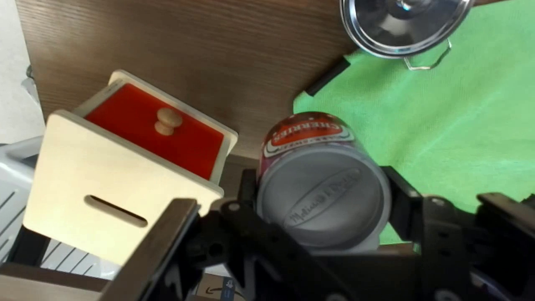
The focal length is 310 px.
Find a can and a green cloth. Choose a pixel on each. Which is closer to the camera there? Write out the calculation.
Can: at (324, 188), depth ≈ 15.0 cm
Green cloth: at (441, 120), depth ≈ 29.9 cm
Compare the depths: 15.0 < 29.9
Closer: can
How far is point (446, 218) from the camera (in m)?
0.111
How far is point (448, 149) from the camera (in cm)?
32.1
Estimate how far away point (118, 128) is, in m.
0.267
